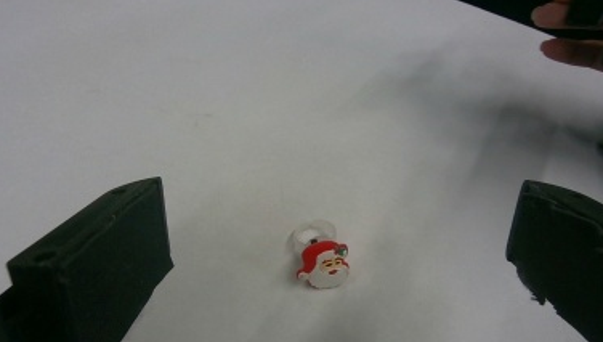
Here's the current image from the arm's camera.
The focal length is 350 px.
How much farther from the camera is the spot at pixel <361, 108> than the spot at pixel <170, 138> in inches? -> About 1.7 in.
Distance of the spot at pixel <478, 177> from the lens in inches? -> About 8.4 in.
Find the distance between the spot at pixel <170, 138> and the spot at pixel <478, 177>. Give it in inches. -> About 7.3 in.
